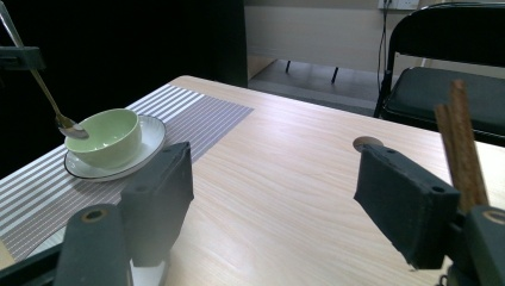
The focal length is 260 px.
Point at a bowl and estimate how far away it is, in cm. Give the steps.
Position in the image: (106, 151)
Edge pixels: (85, 162), (132, 111)
Span in pixels = √((132 − 85)² + (162 − 111)²) = 69 px
Real span ≈ 11.7 cm
Depth = focal length × real span ÷ span in pixels = 260 × 11.7 ÷ 69 = 44.1 cm
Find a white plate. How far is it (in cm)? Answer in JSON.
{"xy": [92, 174], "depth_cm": 42.9}
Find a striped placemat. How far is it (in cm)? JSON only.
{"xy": [44, 194], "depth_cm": 43.6}
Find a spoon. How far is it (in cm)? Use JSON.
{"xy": [73, 130], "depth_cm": 42.2}
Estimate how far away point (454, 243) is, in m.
0.063
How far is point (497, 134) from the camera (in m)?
0.776
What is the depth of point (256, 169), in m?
0.425
